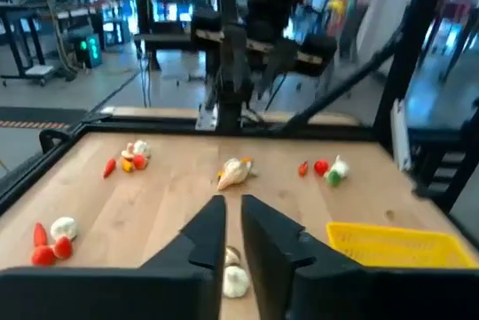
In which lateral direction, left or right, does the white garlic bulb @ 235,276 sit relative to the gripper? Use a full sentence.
Horizontally, the white garlic bulb @ 235,276 is offset from the gripper to the right.
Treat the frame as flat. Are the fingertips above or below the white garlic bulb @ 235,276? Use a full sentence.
In the frame, the fingertips are above the white garlic bulb @ 235,276.
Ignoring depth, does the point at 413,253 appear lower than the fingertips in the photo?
Yes.
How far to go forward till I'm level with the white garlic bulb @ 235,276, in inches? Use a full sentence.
The axial distance from the jaws to the white garlic bulb @ 235,276 is 6.9 inches.
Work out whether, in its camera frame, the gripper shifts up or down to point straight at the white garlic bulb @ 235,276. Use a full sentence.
Seen from the hand camera, aiming at the white garlic bulb @ 235,276 calls for a shift down.
